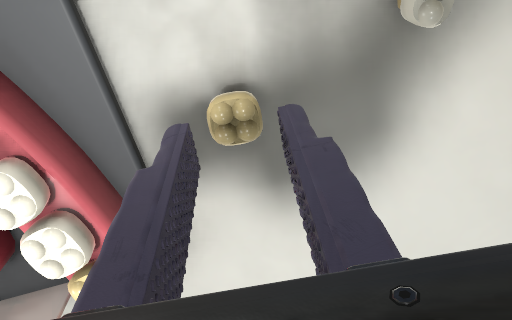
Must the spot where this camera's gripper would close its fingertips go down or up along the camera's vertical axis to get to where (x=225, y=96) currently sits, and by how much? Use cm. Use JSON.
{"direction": "up", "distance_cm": 2.2}

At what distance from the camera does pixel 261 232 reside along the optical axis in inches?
11.85

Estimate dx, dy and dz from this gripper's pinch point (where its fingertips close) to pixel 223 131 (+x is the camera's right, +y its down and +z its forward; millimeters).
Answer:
(-8, -4, 17)

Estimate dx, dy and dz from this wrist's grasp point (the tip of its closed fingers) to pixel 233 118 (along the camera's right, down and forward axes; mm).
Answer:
(-3, -11, 18)

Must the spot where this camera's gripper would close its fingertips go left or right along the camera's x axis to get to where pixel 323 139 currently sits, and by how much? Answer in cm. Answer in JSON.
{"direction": "right", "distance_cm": 3.3}

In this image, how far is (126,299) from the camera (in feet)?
0.319

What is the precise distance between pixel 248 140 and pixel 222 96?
26 mm

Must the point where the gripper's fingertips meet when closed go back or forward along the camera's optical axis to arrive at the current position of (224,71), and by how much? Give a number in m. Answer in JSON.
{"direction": "forward", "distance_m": 0.046}

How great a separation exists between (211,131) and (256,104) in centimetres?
2.7

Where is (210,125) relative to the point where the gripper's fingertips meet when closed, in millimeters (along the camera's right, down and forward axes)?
(-15, -7, 20)

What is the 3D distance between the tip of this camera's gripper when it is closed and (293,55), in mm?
73

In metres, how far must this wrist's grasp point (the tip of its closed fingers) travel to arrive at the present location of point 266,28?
0.074

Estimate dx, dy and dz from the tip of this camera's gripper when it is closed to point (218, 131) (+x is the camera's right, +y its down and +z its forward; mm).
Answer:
(-11, -4, 18)

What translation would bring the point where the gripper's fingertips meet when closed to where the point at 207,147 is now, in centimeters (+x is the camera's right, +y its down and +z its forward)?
(-2.1, 0.2, 6.5)

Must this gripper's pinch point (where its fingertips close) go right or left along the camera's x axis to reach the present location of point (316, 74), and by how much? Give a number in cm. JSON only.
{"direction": "right", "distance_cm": 4.4}

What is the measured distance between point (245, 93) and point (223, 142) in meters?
0.027

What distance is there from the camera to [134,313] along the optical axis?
7.7 cm

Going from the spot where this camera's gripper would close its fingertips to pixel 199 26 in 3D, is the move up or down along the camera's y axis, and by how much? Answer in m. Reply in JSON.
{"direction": "up", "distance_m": 0.063}

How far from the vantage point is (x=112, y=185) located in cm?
26.7

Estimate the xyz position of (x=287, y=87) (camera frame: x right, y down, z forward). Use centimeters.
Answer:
(1.8, -4.2, 26.0)
